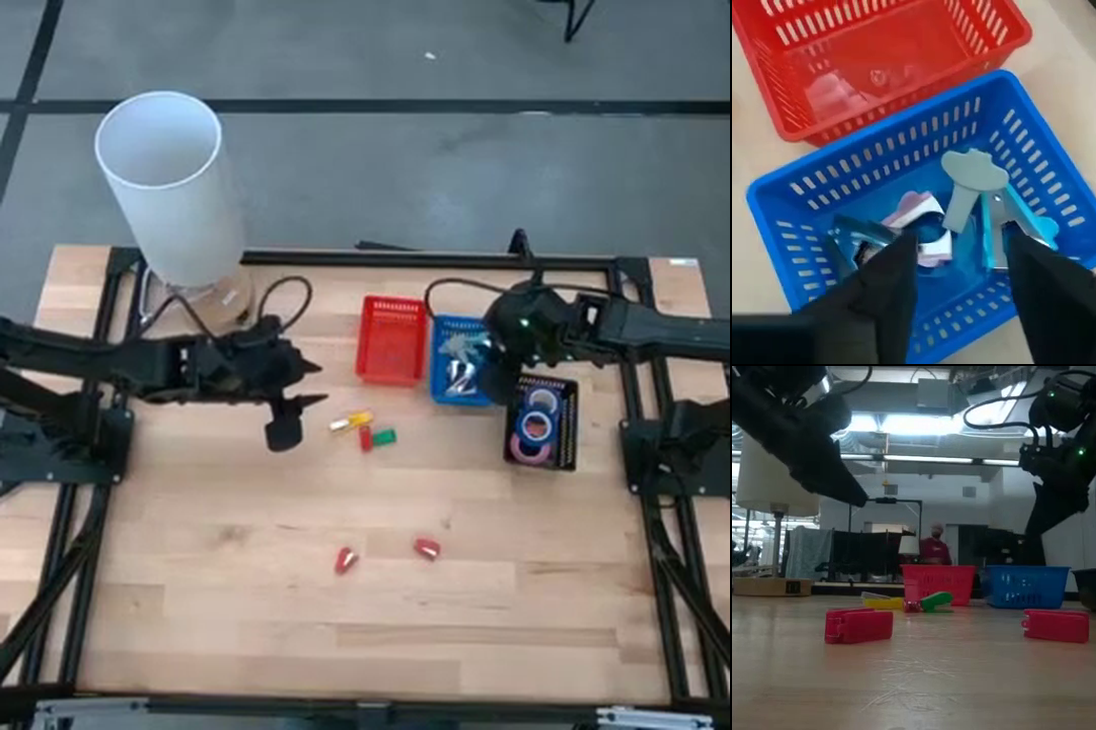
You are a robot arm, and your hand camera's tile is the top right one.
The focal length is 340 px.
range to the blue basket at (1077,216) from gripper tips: 3.9 inches
